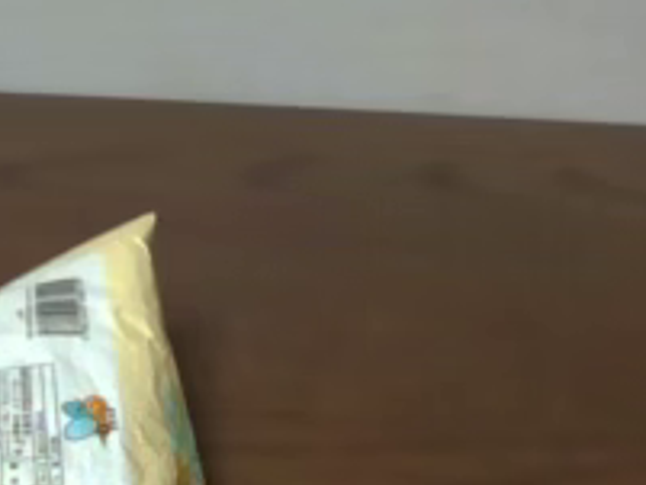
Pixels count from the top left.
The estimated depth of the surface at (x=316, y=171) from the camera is 0.54 m.
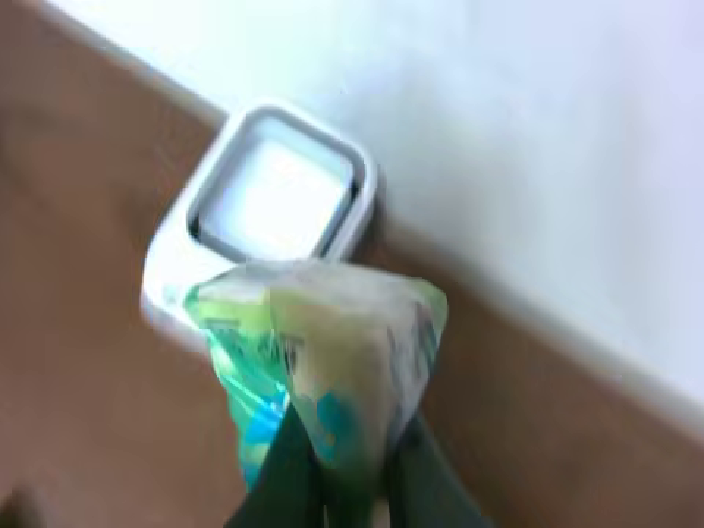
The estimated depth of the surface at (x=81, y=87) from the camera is 0.33 m.
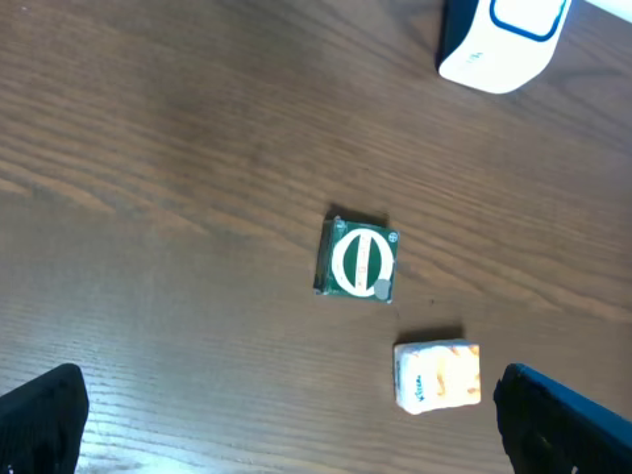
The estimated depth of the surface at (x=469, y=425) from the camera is 0.42 m.
